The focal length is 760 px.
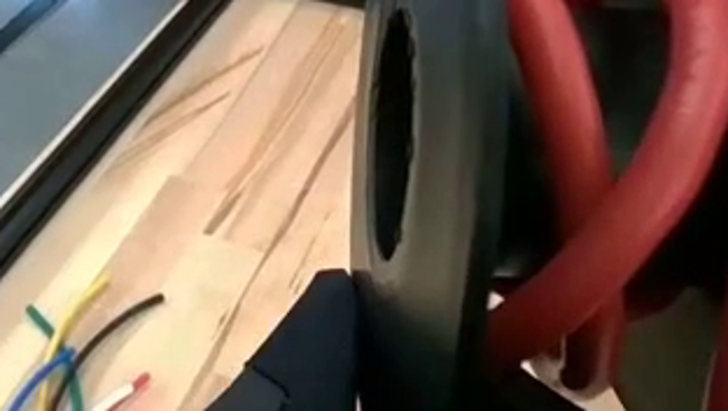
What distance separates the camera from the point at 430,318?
0.229 feet

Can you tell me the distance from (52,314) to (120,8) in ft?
5.99

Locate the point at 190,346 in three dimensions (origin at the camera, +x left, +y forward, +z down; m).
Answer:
(0.097, 0.411, 0.078)

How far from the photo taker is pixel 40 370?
1.272 feet

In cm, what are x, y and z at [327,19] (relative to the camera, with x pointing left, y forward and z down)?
(3.2, 62.3, -15.4)

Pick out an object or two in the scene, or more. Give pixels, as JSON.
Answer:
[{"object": "looped thick red cord", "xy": [666, 173]}]

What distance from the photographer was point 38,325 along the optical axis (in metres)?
0.41

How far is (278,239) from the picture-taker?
465 millimetres

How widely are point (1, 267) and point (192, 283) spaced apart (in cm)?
11.7

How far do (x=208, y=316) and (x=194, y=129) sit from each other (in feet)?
0.52

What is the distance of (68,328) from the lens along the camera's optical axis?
0.41m

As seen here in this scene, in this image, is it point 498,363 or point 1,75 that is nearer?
point 498,363

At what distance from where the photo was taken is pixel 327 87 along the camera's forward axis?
0.56 meters

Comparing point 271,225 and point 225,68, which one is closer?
point 271,225

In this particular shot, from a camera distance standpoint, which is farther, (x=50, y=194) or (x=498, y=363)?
(x=50, y=194)

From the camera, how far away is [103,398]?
0.39 metres

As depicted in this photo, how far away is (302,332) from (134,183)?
43.5 cm

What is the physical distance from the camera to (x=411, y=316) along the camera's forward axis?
76 millimetres
